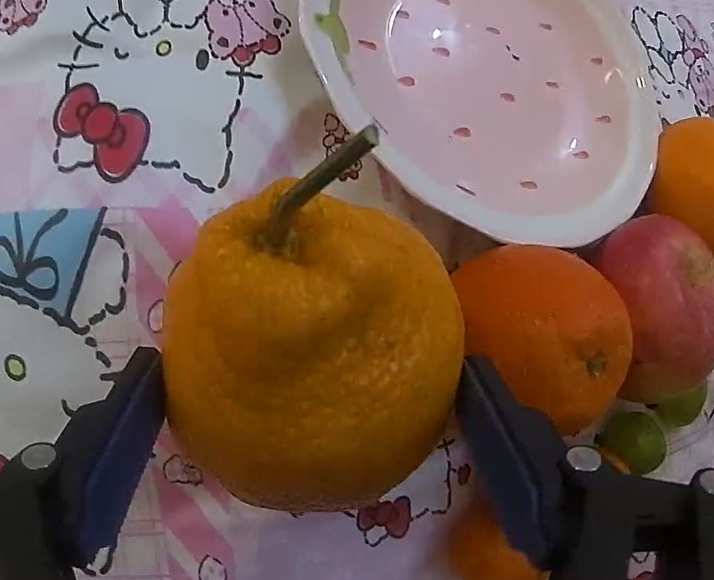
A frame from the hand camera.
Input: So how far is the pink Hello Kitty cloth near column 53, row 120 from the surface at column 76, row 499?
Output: It comes to 15.0 centimetres.
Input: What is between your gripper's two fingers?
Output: A bumpy citrus fruit with a stem
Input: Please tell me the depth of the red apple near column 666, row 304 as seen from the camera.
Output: About 16.4 centimetres from the camera.
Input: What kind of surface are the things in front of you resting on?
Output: They are resting on a cloth printed with cartoon characters.
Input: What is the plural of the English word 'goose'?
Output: It is 'geese'
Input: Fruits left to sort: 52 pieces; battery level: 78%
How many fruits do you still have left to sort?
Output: I still have 52 pieces of fruit left to sort.
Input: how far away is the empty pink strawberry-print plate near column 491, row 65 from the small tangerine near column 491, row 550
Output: Somewhere around 21.8 centimetres.
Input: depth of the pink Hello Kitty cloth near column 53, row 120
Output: Roughly 15.3 centimetres.
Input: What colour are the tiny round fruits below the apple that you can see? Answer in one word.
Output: Green
